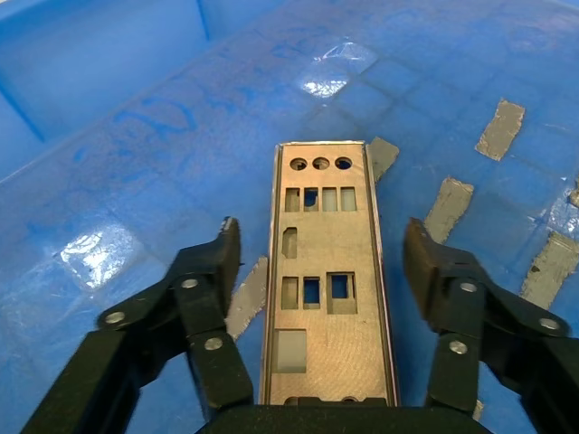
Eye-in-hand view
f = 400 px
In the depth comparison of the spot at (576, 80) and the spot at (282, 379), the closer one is the spot at (282, 379).
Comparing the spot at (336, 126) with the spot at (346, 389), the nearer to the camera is the spot at (346, 389).
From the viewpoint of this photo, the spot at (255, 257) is 176 mm away.
